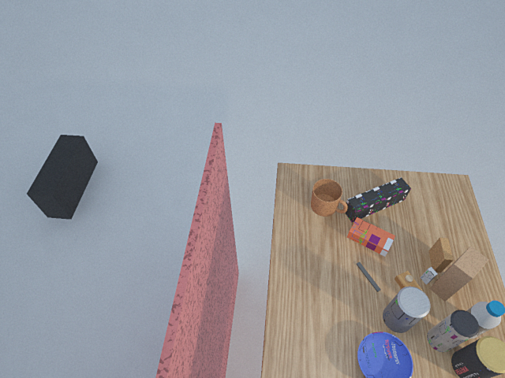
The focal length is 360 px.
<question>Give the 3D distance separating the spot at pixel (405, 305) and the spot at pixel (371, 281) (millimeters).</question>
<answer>156</answer>
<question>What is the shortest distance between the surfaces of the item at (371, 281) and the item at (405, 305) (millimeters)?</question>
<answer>38</answer>
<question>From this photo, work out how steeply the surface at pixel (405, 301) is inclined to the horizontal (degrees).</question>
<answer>0</answer>
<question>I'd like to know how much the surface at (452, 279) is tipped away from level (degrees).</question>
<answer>90</answer>
